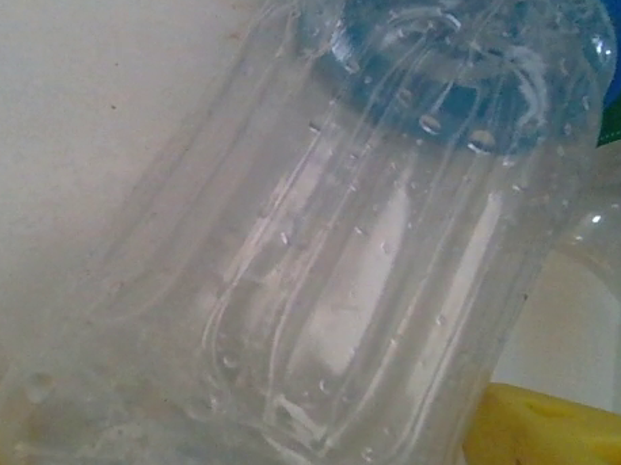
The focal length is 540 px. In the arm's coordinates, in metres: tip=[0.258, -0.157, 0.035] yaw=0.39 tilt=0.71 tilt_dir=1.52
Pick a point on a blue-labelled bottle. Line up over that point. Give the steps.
Blue-labelled bottle: at (373, 243)
Going straight down, the gripper lands at: (216, 398)
Error right in the picture ≈ 0.029 m
Error up in the picture ≈ 0.031 m
Picture right, in the arm's axes = (cos(yaw), sin(yaw)) = (cos(0.39), sin(0.39)) = (0.925, 0.380)
Picture up, in the arm's axes = (-sin(yaw), cos(yaw)) = (-0.380, 0.925)
Move = error right × picture right + error up × picture up = 0.029 × (0.925, 0.380) + 0.031 × (-0.380, 0.925) = (0.015, 0.040) m
New position = tip + move = (0.258, -0.157) + (0.015, 0.040) = (0.273, -0.117) m
Length of the move = √(0.015² + 0.040²) = 0.043 m
Lined up already (within 0.02 m)? 0.043 ≥ 0.02, so no
